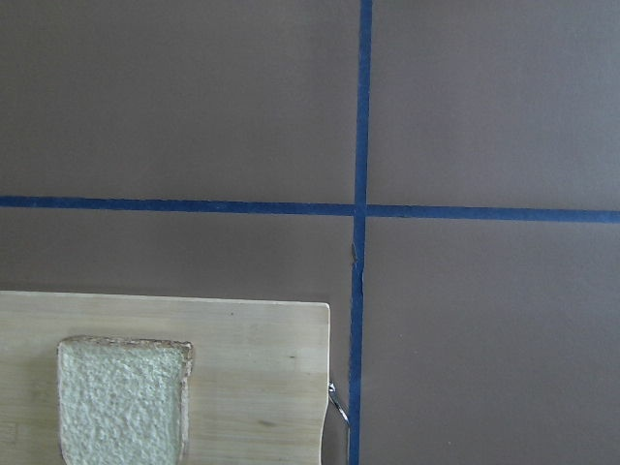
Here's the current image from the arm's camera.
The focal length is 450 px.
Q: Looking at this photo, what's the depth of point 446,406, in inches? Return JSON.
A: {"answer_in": 14.7}
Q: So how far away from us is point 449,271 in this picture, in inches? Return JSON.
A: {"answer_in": 14.8}
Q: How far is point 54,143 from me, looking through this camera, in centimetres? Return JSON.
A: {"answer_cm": 39.8}
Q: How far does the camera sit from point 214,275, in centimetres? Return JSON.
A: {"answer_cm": 38.7}
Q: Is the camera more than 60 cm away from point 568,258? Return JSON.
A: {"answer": false}
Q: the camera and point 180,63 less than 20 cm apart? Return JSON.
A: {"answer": false}
